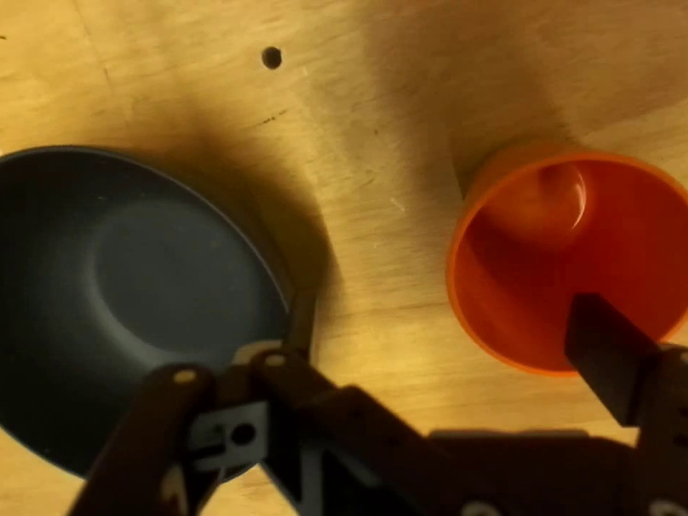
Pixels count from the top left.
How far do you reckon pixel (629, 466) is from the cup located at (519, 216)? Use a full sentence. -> The cup located at (519, 216) lies at a distance from pixel (629, 466) of about 0.18 meters.
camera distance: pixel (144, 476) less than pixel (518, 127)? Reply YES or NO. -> YES
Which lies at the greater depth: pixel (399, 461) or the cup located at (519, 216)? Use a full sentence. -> Checking pixel (399, 461) against the cup located at (519, 216), the farther from the camera turns out to be the cup located at (519, 216).
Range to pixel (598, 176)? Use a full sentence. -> The depth of pixel (598, 176) is 0.22 meters.
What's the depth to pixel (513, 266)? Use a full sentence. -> The distance between the lens and pixel (513, 266) is 0.24 meters.
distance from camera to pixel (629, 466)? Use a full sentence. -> From the viewpoint of this photo, pixel (629, 466) is 0.08 meters away.
